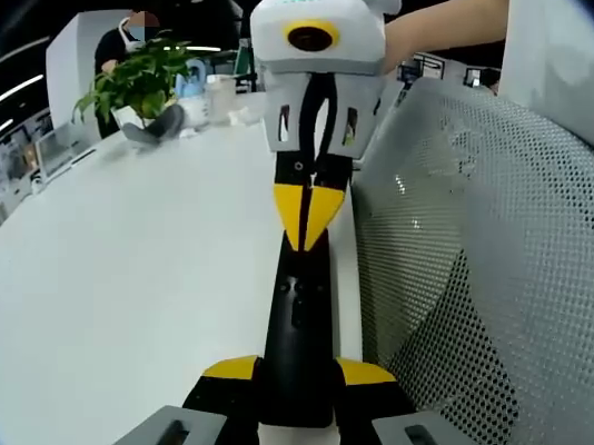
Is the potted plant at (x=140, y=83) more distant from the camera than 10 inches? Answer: Yes
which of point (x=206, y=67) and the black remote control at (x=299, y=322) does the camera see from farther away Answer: Point (x=206, y=67)
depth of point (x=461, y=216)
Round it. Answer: 6 inches
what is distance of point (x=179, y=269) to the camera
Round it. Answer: 7 inches
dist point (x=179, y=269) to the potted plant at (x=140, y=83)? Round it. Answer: 22 inches
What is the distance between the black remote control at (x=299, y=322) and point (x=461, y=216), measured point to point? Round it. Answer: 5 inches
